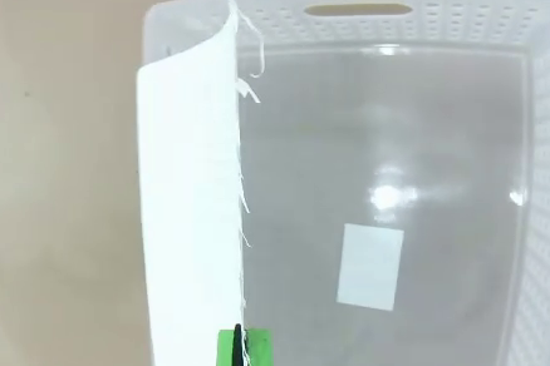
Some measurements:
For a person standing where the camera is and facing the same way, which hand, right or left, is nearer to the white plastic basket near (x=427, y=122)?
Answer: right
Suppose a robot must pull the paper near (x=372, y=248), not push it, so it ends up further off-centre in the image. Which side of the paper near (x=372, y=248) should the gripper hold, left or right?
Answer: right
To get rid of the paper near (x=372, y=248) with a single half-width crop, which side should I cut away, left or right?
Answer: right
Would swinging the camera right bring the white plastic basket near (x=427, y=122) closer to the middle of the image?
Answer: yes
